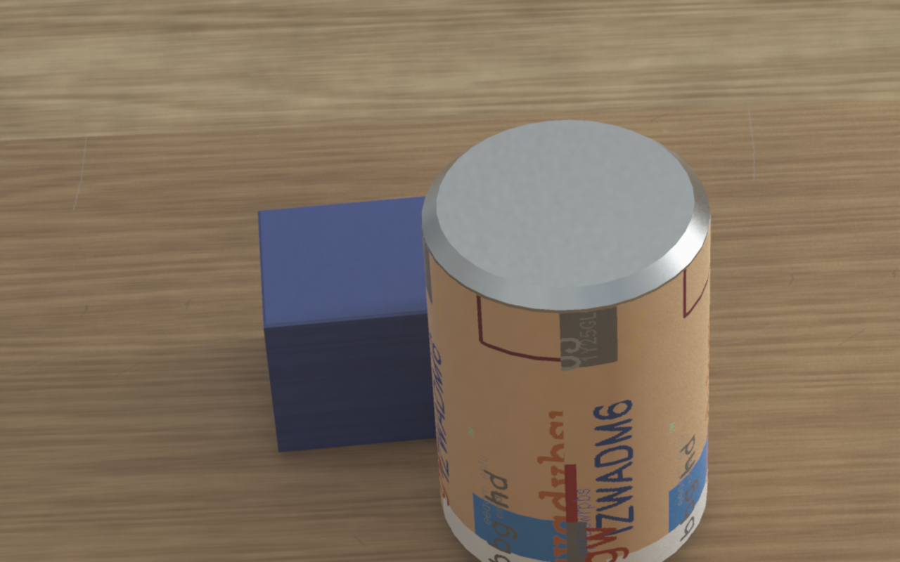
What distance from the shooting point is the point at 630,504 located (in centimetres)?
81.0

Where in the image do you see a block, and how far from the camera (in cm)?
(346, 324), 84.5 cm

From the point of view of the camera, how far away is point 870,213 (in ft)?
3.092

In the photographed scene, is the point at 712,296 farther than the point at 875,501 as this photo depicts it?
Yes

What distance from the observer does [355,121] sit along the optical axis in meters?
2.075

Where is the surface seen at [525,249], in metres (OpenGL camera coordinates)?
(0.019, 0.008, -0.771)

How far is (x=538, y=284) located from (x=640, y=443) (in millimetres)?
61

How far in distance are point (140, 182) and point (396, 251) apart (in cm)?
13.7

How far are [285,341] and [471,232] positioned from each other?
92 mm

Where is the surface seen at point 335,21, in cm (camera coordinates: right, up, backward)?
(-8.1, 18.3, -216.0)

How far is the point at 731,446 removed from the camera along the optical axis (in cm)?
87.0

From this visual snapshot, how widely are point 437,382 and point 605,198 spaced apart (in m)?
0.070

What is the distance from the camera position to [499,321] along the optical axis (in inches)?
30.23

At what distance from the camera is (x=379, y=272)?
858 millimetres

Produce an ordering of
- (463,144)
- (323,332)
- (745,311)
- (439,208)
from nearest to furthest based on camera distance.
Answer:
(439,208) < (323,332) < (745,311) < (463,144)

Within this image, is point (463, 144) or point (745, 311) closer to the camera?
point (745, 311)

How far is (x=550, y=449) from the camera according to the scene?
792 mm

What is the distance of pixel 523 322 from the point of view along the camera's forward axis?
765 mm
